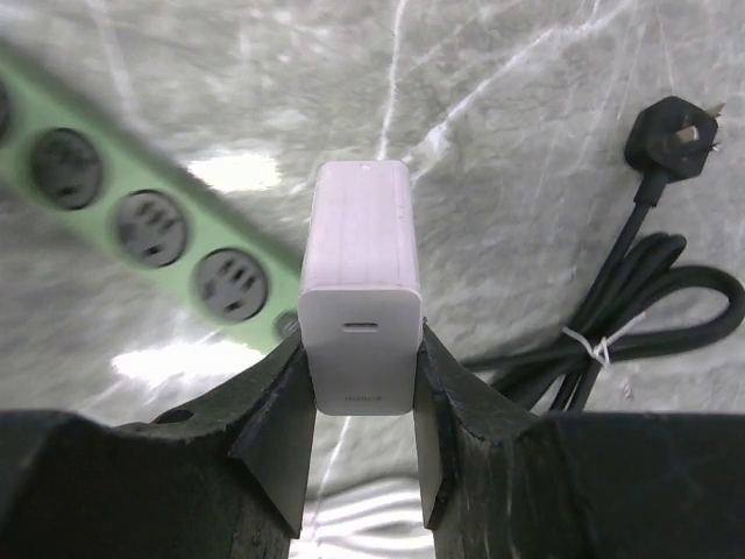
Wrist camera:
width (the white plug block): 27 millimeters
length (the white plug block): 75 millimeters
